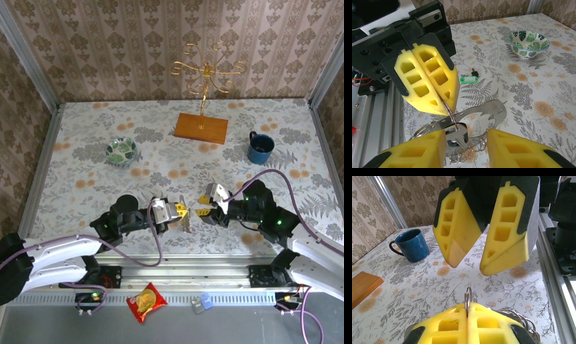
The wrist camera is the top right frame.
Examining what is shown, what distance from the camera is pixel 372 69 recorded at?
0.131 metres

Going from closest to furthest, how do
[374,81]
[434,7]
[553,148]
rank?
[434,7] < [553,148] < [374,81]

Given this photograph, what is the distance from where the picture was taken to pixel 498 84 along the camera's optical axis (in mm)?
365

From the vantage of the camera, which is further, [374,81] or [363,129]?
[374,81]

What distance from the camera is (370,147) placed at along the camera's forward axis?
0.257m

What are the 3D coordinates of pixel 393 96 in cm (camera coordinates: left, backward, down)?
(18.0, -34.3, 3.2)

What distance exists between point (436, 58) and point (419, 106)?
0.141 feet

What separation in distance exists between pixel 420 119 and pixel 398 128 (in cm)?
4.9

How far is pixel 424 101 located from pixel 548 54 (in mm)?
485

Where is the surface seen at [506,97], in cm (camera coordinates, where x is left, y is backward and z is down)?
(-10.1, -33.5, 3.4)

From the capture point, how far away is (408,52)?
0.373ft

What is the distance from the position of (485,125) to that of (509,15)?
0.709 m

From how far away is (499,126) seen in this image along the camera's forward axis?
284 millimetres

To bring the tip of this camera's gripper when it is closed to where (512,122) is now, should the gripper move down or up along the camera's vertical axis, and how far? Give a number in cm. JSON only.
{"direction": "down", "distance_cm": 4.6}

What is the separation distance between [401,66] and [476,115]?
222mm

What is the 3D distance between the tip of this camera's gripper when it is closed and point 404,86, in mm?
63

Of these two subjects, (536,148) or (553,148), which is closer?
(536,148)

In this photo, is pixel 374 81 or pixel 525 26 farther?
pixel 525 26

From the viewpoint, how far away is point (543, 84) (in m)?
0.367

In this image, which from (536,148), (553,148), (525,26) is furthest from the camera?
(525,26)

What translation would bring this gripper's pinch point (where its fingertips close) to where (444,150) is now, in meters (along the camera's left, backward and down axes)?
(0.014, 0.007, 0.007)

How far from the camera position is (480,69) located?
1.344 feet

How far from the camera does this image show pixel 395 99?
1.109 feet

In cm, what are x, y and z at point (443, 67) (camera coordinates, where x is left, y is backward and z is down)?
(1.9, -11.7, -1.4)

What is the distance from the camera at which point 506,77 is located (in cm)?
38.4

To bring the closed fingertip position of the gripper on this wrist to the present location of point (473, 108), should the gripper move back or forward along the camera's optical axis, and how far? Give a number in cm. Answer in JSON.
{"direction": "forward", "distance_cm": 6.2}

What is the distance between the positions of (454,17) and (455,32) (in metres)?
0.162
